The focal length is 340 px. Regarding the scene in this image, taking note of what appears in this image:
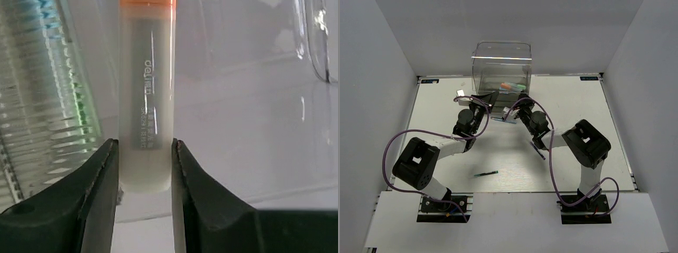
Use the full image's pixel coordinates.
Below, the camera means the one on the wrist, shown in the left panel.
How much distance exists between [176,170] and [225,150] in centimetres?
20.2

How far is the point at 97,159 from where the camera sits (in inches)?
4.55

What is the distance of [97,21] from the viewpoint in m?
0.29

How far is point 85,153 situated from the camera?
0.806ft

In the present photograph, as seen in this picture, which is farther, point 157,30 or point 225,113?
point 225,113

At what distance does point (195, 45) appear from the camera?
0.986ft

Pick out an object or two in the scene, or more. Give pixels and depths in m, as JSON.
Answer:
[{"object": "orange marker", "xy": [145, 68], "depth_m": 0.132}]

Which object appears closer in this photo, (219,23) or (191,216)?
(191,216)

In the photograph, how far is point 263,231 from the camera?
0.110 feet

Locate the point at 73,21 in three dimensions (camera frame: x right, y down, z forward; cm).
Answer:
(-8.4, -9.2, 29.2)

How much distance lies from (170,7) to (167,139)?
2.06 inches

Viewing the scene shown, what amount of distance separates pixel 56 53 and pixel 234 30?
155mm

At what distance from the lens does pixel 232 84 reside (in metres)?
0.30

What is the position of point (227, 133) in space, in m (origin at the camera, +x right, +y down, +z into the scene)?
(0.053, 0.006, 0.312)

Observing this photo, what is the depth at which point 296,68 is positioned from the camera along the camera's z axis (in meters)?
0.30

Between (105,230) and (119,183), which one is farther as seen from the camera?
(119,183)

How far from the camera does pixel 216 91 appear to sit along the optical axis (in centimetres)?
30.7

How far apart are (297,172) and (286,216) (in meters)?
0.30
